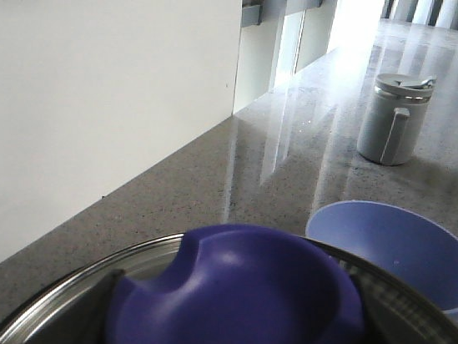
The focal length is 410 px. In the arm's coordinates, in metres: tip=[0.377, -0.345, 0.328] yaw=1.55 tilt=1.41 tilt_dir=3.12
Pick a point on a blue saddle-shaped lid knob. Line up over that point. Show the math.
Blue saddle-shaped lid knob: at (252, 316)
Where the gripper would land: (230, 300)
Gap right in the image ≈ 0.004 m
Gap up in the image ≈ -0.016 m
Image right, in the arm's axes = (cos(yaw), sin(yaw)) = (cos(1.55), sin(1.55)) = (0.021, 1.000)
Image up, in the arm's axes = (-sin(yaw), cos(yaw)) = (-1.000, 0.021)
Move = gap right * image right + gap up * image up = 0.004 * (0.021, 1.000) + (-0.016) * (-1.000, 0.021) = (0.016, 0.004) m
Target = tip + move = (0.377, -0.345) + (0.016, 0.004) = (0.393, -0.341) m
Length of the move = sqrt(0.016^2 + 0.004^2) = 0.016 m
Already lined up (within 0.02 m)? 0.016 < 0.02, so yes
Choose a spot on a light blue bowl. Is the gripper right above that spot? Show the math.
Light blue bowl: at (395, 238)
Where the gripper would land: (230, 300)
Gap right in the image ≈ 0.181 m
Gap up in the image ≈ 0.256 m
Image right, in the arm's axes = (cos(yaw), sin(yaw)) = (cos(1.55), sin(1.55)) = (0.021, 1.000)
Image up, in the arm's axes = (-sin(yaw), cos(yaw)) = (-1.000, 0.021)
Move = gap right * image right + gap up * image up = 0.181 * (0.021, 1.000) + 0.256 * (-1.000, 0.021) = (-0.252, 0.186) m
Target = tip + move = (0.377, -0.345) + (-0.252, 0.186) = (0.125, -0.159) m
Length of the move = sqrt((-0.252)^2 + 0.186^2) = 0.313 m
Lined up (within 0.02 m)? 0.313 >= 0.02, so no
